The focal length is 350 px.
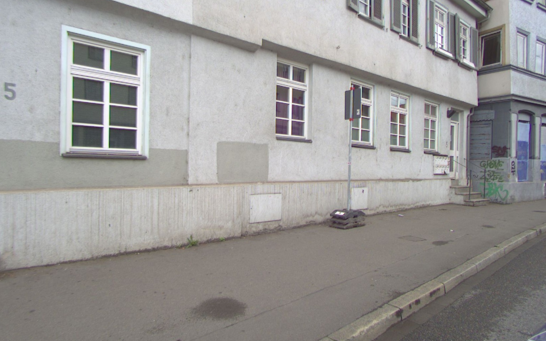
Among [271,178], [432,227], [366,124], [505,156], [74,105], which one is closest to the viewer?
[74,105]

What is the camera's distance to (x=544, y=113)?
48.1ft

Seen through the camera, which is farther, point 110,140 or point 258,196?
point 258,196

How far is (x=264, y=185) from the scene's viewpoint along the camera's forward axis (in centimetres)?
681

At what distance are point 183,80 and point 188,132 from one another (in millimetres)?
827

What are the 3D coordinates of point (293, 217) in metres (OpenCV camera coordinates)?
(0.42, 0.93, 7.37)

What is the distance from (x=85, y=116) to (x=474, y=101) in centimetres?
1329

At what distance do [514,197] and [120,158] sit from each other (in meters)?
14.0

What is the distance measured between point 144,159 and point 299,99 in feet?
13.4

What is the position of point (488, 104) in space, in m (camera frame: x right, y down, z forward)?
(8.39, -2.48, 14.16)

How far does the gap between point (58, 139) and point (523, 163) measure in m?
16.0

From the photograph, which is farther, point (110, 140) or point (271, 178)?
point (271, 178)

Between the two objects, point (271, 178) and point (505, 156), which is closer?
point (271, 178)

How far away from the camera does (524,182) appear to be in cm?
1376

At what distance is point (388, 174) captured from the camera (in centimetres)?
1011

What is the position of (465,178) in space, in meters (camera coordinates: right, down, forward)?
(7.26, 0.29, 13.64)

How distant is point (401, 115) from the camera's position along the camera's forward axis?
11.0 meters

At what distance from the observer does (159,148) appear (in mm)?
5496

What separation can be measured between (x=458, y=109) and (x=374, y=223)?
6.89 metres

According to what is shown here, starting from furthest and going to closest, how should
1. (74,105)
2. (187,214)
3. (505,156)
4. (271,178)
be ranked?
(505,156) > (271,178) > (187,214) > (74,105)

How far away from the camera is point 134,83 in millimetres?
5313

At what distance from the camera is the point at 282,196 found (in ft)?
23.4

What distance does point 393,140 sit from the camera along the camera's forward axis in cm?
1044
